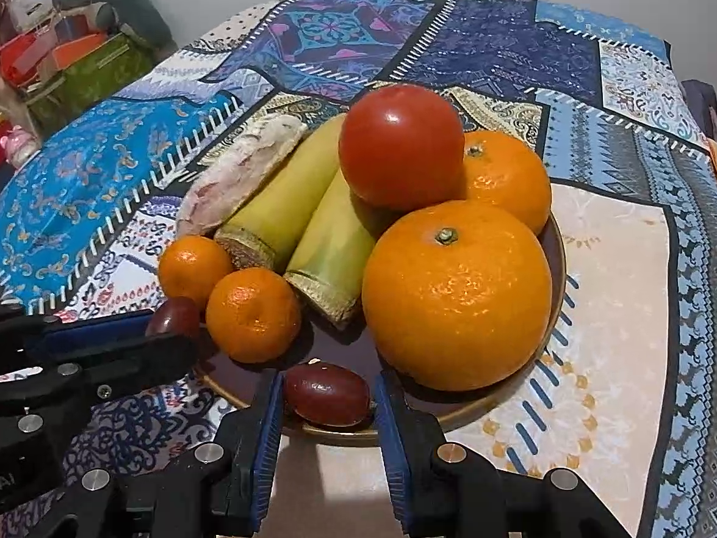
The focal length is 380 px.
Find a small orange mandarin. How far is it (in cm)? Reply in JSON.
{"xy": [252, 309], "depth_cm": 13.4}
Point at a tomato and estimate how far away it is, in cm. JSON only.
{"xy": [402, 141], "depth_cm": 11.5}
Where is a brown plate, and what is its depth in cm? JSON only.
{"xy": [351, 348], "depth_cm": 15.3}
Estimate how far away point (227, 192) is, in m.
0.162
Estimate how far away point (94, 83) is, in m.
1.054
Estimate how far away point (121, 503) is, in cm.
6.2
